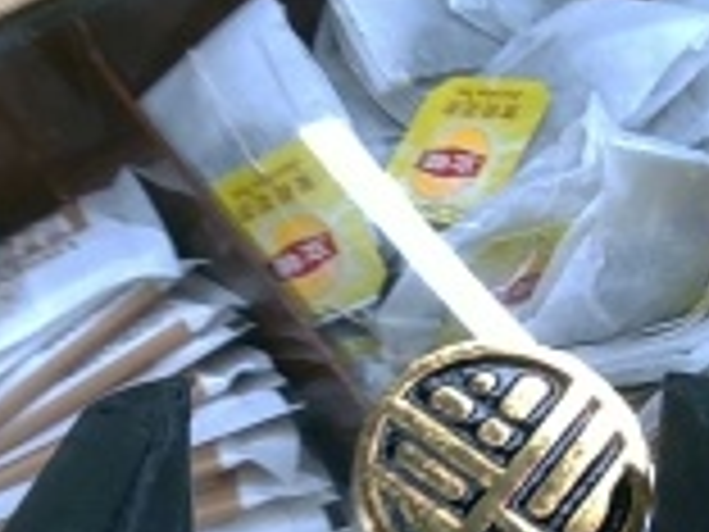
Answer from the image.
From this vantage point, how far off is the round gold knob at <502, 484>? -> The round gold knob at <502, 484> sits about 0.090m away.
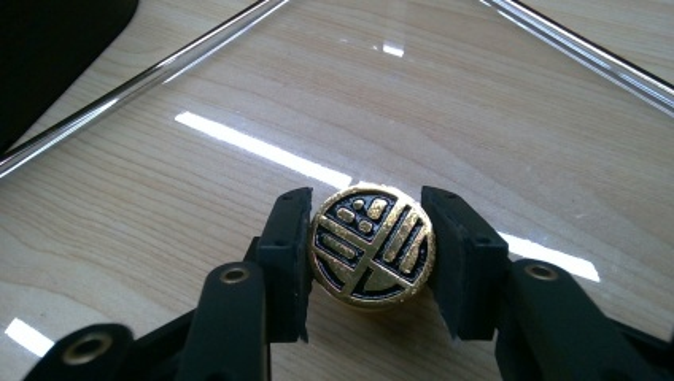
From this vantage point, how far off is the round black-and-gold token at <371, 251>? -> The round black-and-gold token at <371, 251> sits about 0.085m away.
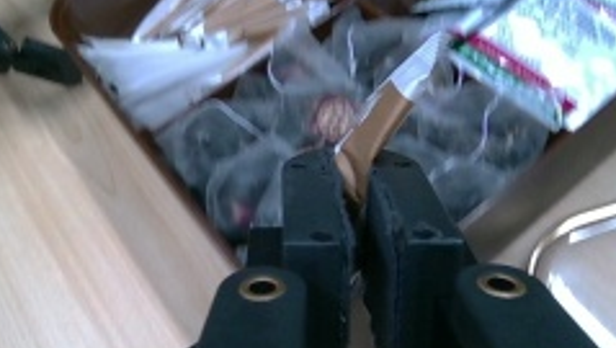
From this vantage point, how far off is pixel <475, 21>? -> Pixel <475, 21> sits about 0.258m away.
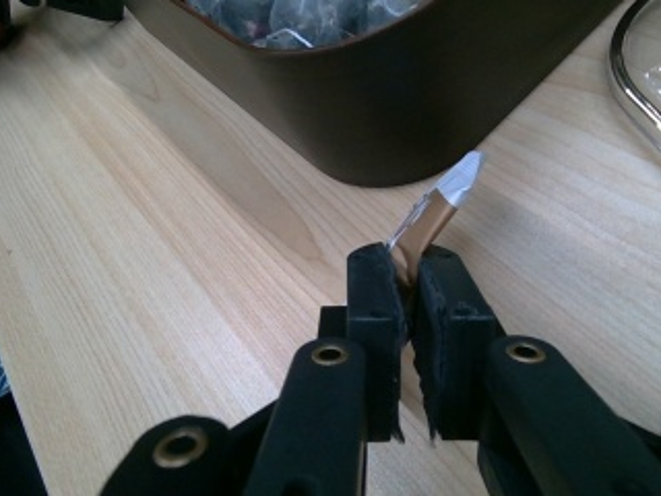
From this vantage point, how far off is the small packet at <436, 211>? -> The small packet at <436, 211> sits about 0.097m away.
